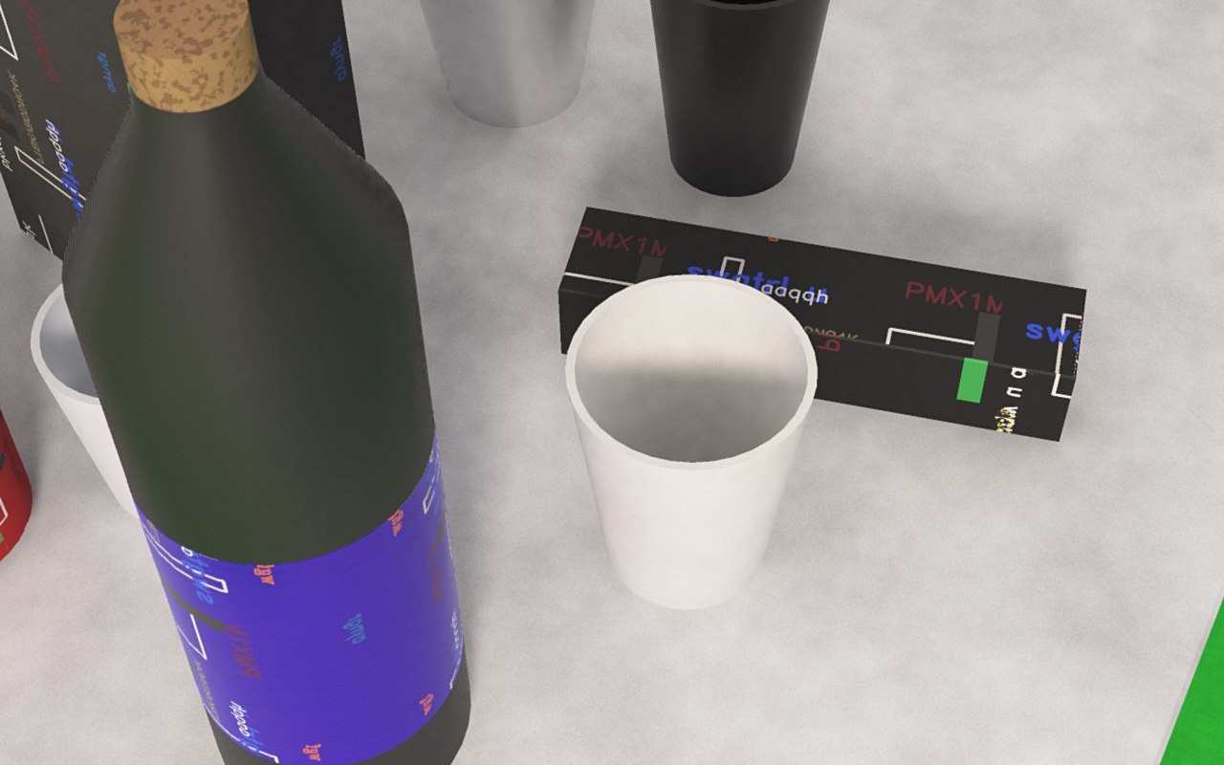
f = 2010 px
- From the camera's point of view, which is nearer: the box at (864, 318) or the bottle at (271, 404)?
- the bottle
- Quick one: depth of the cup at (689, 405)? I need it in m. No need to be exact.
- 0.72 metres
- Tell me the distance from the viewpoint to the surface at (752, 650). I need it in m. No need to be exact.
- 0.71 metres
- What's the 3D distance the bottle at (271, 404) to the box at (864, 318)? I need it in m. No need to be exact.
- 0.31 metres
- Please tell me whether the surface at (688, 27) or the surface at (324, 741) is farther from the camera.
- the surface at (688, 27)
